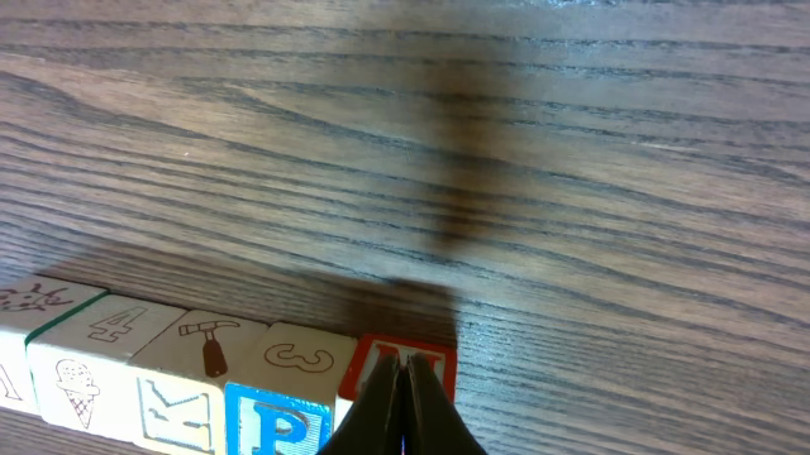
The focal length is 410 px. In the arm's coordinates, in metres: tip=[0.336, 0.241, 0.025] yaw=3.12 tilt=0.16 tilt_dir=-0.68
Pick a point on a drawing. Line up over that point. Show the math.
Drawing: pixel (74, 383)
Going straight down, the gripper lands at: (415, 305)
Gap right in the image ≈ -0.094 m
Gap up in the image ≈ -0.017 m
Image right, in the arm's axes = (cos(yaw), sin(yaw)) = (cos(3.12), sin(3.12)) = (-1.000, 0.022)
Image up, in the arm's axes = (-sin(yaw), cos(yaw)) = (-0.022, -1.000)
Move = gap right · image right + gap up · image up = -0.094 · (-1.000, 0.022) + (-0.017) · (-0.022, -1.000) = (0.094, 0.015) m
Target = tip + move = (0.336, 0.241) + (0.094, 0.015) = (0.430, 0.256) m
Length of the move = √(0.094² + 0.015²) = 0.095 m
Already lined up (within 0.02 m)? 0.095 ≥ 0.02, so no
